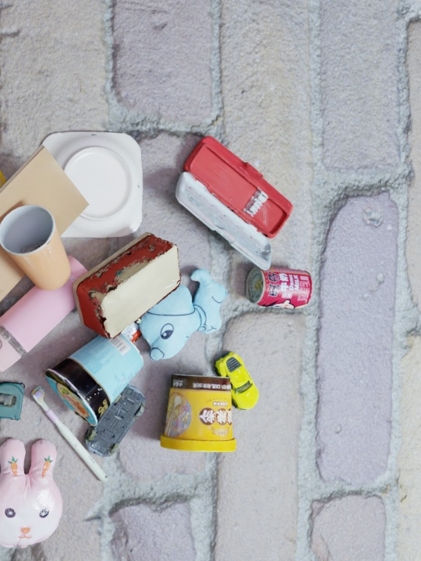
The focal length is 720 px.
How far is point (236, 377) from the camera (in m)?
1.169
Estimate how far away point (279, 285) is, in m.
1.149
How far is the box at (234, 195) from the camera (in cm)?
115.2
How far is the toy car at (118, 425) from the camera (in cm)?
111.6
